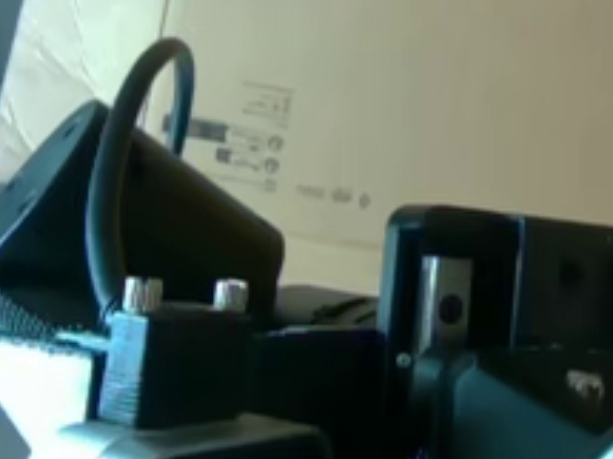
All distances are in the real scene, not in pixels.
<question>distance the point at column 469, row 44 and the point at column 12, row 124
Tell me briefly.</question>
<answer>approx 18.8 in</answer>
<question>From where this photo was taken, how far away is the point at column 89, row 49? Tell me briefly.</question>
<answer>I'd estimate 40.0 in.</answer>
<question>the point at column 469, row 44 further from lens than the point at column 266, row 374
Return a boolean.</question>
<answer>True</answer>
<question>From the camera, how far is the point at column 346, row 226? Tell me briefly.</question>
<answer>I'd estimate 39.1 in.</answer>
<question>Depth of the point at column 15, row 161 from the viewer? Tell me briefly.</question>
<answer>It's roughly 40.7 in from the lens.</answer>
<question>For this image, is the point at column 12, row 124 less than 20 in away from the camera? Return a boolean.</question>
<answer>False</answer>
<question>Could you estimate how far the point at column 192, row 246 is from the camera? Tell me briefly.</question>
<answer>It's roughly 8.6 in from the lens.</answer>
